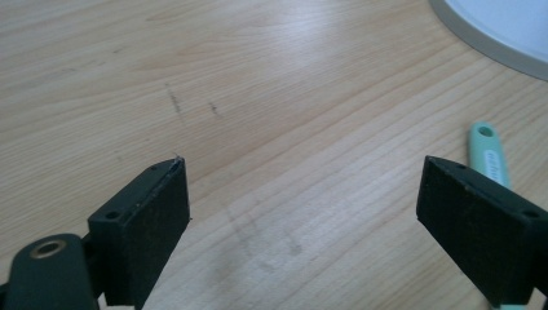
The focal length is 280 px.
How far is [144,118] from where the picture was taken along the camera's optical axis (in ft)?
0.58

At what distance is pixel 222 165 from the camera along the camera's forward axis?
0.522ft

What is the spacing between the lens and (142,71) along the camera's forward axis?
19.9 cm

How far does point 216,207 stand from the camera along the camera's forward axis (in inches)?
5.77

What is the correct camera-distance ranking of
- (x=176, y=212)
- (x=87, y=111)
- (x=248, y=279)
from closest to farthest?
1. (x=176, y=212)
2. (x=248, y=279)
3. (x=87, y=111)

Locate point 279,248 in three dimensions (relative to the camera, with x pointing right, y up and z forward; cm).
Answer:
(0.3, -4.5, 13.5)

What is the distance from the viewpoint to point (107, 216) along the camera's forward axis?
63 mm

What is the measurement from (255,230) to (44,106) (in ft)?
0.54

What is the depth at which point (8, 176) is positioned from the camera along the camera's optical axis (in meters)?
0.16

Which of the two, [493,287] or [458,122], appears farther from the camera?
[458,122]

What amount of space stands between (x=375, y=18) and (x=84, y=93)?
226mm

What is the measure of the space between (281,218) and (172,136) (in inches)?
3.27

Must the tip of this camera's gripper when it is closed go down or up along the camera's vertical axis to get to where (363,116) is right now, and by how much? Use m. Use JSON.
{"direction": "up", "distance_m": 0.032}

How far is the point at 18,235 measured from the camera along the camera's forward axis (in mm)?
141

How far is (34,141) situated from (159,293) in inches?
4.98

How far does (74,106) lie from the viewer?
183 millimetres

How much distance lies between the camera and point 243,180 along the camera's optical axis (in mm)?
154

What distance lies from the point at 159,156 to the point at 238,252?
0.239 ft

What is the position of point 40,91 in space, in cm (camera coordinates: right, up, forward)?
(-16.0, 4.4, 19.1)

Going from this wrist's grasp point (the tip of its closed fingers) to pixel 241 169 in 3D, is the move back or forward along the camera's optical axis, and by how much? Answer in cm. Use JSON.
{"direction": "forward", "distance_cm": 4.4}

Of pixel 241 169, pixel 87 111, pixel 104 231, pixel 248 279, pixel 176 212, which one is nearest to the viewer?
pixel 104 231

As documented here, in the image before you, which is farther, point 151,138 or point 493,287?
point 151,138

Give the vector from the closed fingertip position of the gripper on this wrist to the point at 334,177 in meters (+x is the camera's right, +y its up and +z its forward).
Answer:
(0.023, -0.005, 0.041)

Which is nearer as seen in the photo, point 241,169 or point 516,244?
point 516,244

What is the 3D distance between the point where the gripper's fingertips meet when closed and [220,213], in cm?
5.4

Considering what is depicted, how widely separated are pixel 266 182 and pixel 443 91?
5.34 inches

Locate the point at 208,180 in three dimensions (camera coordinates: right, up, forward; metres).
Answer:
(-0.036, -0.014, 0.154)
